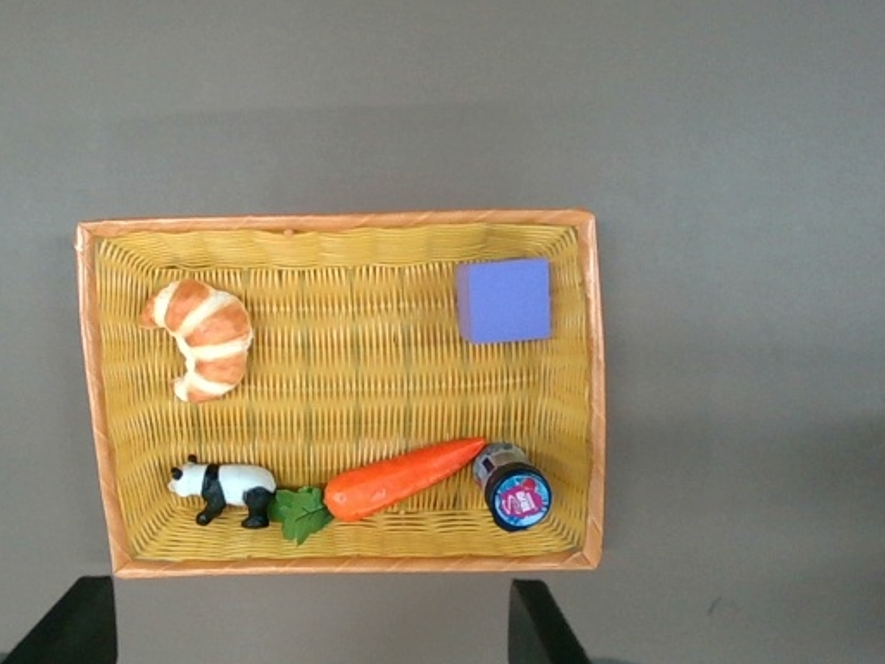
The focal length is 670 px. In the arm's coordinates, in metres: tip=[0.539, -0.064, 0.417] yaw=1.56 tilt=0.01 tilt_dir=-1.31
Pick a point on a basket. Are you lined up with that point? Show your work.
Basket: pixel (366, 375)
Going straight down, the gripper lands at: (346, 395)
Error right in the image ~ 0.019 m
Error up in the image ~ 0.016 m
Image right, in the arm's axes = (cos(yaw), sin(yaw)) = (cos(1.56), sin(1.56)) = (0.011, 1.000)
Image up, in the arm's axes = (-sin(yaw), cos(yaw)) = (-1.000, 0.011)
Move = error right * image right + error up * image up = 0.019 * (0.011, 1.000) + 0.016 * (-1.000, 0.011) = (-0.016, 0.019) m
Goal = tip + move = (0.539, -0.064) + (-0.016, 0.019) = (0.523, -0.045) m
Distance to move = sqrt((-0.016)**2 + 0.019**2) = 0.025 m
Lined up (within 0.02 m)? 0.025 >= 0.02, so no
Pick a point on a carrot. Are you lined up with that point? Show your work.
Carrot: pixel (361, 492)
Going straight down, the gripper lands at: (346, 395)
Error right in the image ~ 0.012 m
Error up in the image ~ -0.078 m
Image right, in the arm's axes = (cos(yaw), sin(yaw)) = (cos(1.56), sin(1.56)) = (0.011, 1.000)
Image up, in the arm's axes = (-sin(yaw), cos(yaw)) = (-1.000, 0.011)
Move = error right * image right + error up * image up = 0.012 * (0.011, 1.000) + (-0.078) * (-1.000, 0.011) = (0.078, 0.011) m
Goal = tip + move = (0.539, -0.064) + (0.078, 0.011) = (0.617, -0.053) m
Distance to move = sqrt(0.078**2 + 0.011**2) = 0.079 m
Lined up (within 0.02 m)? 0.079 >= 0.02, so no
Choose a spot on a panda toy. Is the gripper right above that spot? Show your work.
Panda toy: pixel (247, 487)
Going straight down, the gripper lands at: (346, 395)
Error right in the image ~ -0.083 m
Error up in the image ~ -0.073 m
Image right, in the arm's axes = (cos(yaw), sin(yaw)) = (cos(1.56), sin(1.56)) = (0.011, 1.000)
Image up, in the arm's axes = (-sin(yaw), cos(yaw)) = (-1.000, 0.011)
Move = error right * image right + error up * image up = -0.083 * (0.011, 1.000) + (-0.073) * (-1.000, 0.011) = (0.072, -0.084) m
Goal = tip + move = (0.539, -0.064) + (0.072, -0.084) = (0.611, -0.148) m
Distance to move = sqrt(0.072**2 + (-0.084)**2) = 0.111 m
Lined up (within 0.02 m)? 0.111 >= 0.02, so no
